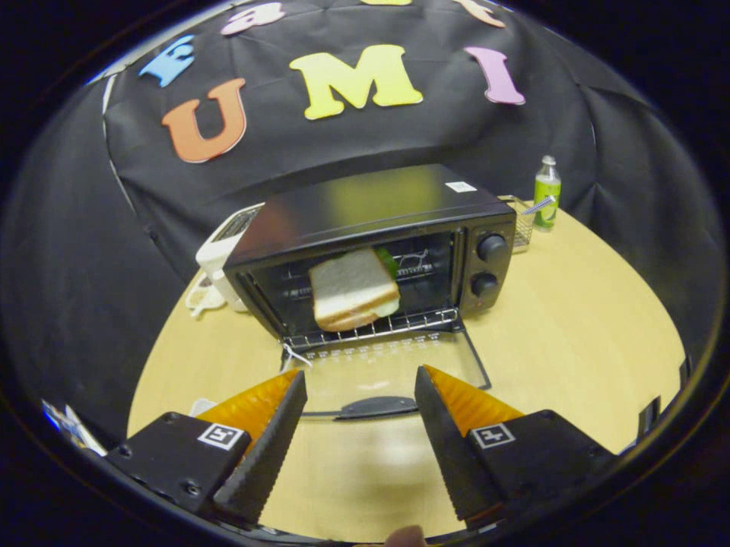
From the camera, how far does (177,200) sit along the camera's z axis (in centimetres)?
59.7

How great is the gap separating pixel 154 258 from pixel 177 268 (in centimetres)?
11.3

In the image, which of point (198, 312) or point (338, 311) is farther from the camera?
point (198, 312)

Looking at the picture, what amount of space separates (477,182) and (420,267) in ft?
1.667

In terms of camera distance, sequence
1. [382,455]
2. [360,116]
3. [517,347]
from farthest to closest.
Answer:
[360,116] → [517,347] → [382,455]

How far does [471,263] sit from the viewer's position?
9.89 inches

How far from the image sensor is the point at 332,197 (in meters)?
0.325

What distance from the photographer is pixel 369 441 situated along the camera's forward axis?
201 millimetres

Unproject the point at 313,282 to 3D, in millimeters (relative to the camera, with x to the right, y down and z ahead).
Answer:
(-67, 13, 318)

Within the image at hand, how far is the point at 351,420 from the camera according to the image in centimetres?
22.8

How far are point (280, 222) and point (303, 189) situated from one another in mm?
146

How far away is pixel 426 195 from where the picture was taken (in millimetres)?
273

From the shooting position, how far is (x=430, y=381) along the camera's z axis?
0.391 feet

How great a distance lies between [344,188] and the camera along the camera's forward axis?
34.7cm

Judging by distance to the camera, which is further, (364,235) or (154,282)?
(154,282)

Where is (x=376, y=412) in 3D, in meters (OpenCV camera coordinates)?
(0.013, 0.177, 0.231)

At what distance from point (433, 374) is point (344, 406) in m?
0.175

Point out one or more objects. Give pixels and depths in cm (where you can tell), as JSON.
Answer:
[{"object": "table", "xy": [576, 327]}, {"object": "rack", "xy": [375, 328], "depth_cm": 31.2}, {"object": "sandwich", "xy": [354, 289], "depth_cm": 28.7}, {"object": "toaster oven", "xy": [371, 243], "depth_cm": 23.0}, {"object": "glass door", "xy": [394, 365]}]
